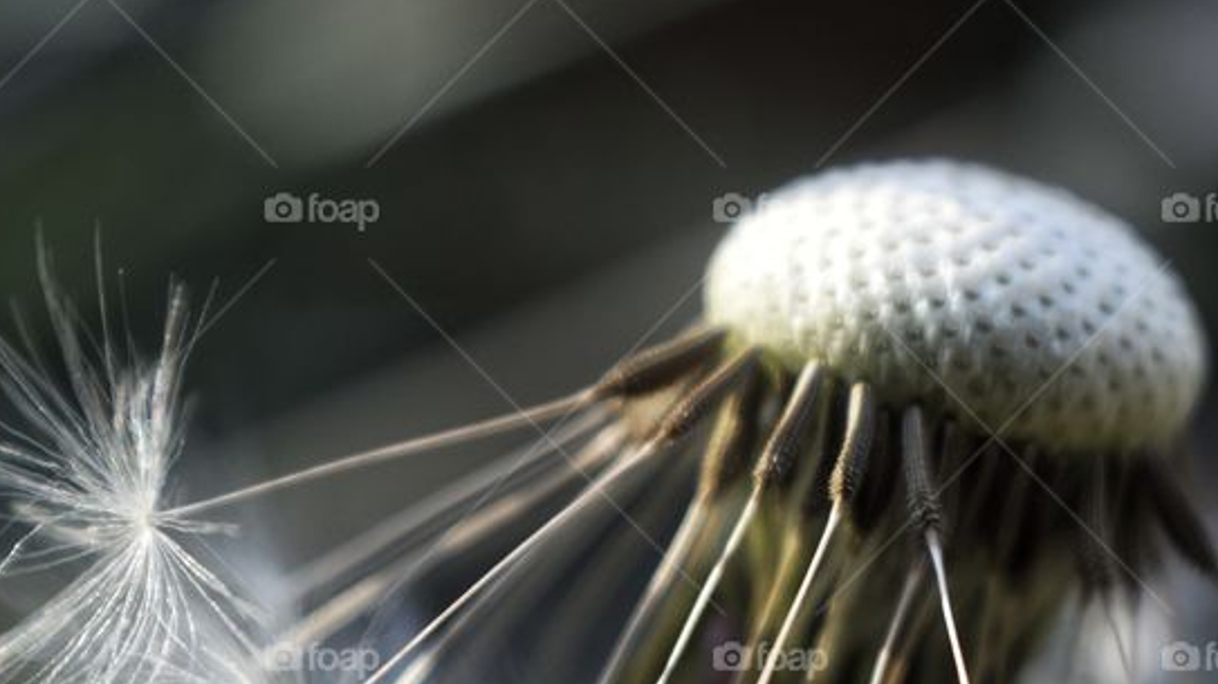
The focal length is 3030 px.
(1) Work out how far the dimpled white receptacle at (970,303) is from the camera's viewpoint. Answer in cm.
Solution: 6.3
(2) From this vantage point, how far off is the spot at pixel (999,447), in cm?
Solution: 6.4
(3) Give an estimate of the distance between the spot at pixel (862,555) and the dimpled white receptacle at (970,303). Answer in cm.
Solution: 0.6
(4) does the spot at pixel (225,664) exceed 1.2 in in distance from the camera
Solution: Yes
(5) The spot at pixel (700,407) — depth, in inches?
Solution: 2.6
